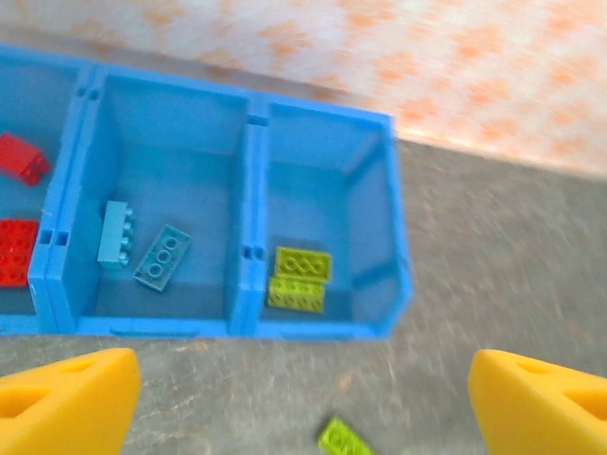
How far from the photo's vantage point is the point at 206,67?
47.6cm

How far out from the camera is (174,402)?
364mm

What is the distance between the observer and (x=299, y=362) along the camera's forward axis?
1.347 ft

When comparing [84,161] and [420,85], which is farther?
[420,85]

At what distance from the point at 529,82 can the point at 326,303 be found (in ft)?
1.290

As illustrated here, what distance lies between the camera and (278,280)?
41.8 centimetres

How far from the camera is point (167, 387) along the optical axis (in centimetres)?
36.7

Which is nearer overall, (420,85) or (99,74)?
(99,74)

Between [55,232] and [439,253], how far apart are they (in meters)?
0.445

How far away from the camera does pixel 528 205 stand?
23.34 inches

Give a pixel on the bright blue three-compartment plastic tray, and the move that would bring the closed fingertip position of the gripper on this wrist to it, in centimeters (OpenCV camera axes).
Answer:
(327, 116), offset (3.0, -15.6, 30.8)

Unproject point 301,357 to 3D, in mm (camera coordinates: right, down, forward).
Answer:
(3, 144, 413)

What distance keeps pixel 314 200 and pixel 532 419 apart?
0.417m

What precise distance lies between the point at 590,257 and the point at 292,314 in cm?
50.6

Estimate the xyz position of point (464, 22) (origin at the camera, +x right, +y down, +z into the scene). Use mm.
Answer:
(182, -227, 407)

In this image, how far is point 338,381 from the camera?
0.415 meters

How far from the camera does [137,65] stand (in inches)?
18.66

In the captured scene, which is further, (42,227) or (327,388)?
(327,388)
